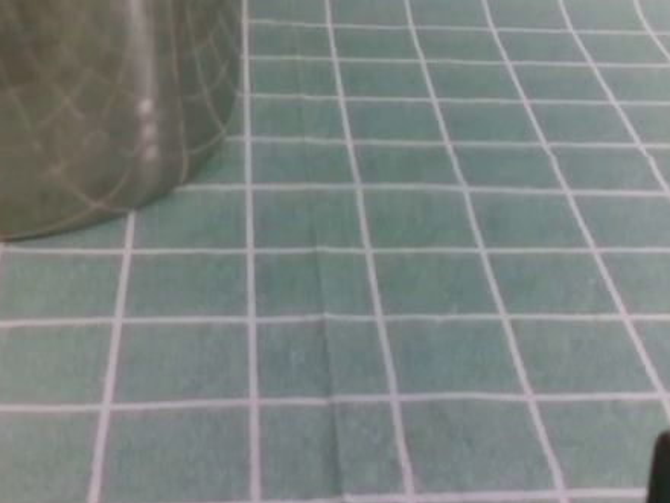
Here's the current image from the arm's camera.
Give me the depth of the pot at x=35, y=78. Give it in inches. 12.7
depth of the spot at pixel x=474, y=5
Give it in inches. 21.8
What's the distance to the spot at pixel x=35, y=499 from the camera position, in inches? 10.9
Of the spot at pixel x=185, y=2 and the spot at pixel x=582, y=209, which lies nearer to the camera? spot at pixel x=185, y=2
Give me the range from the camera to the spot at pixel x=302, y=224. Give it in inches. 15.2
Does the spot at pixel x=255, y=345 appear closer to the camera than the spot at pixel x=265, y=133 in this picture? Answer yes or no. Yes
